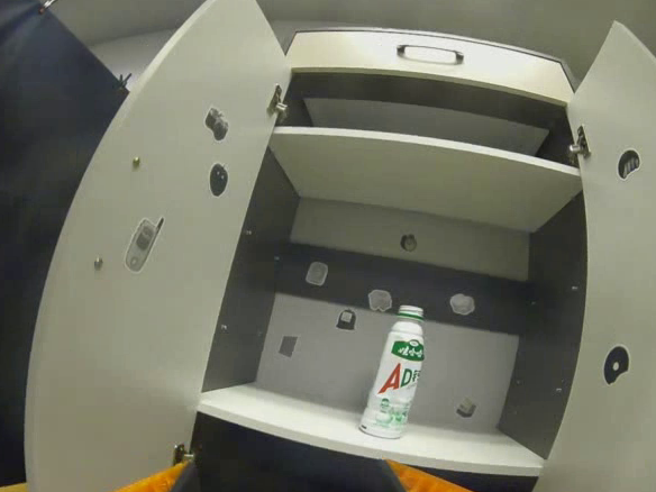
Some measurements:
Measured from the camera, the white bottle @ column 393, row 374 is forty-two centimetres away.
As the crow flies, the surface at column 247, row 174 to the handle @ column 429, row 54 is forty centimetres.
Of the handle @ column 429, row 54 and the surface at column 248, row 143, the one with the larger depth is the handle @ column 429, row 54.
Looking through the camera, the surface at column 331, row 326 is about sixty-seven centimetres away.
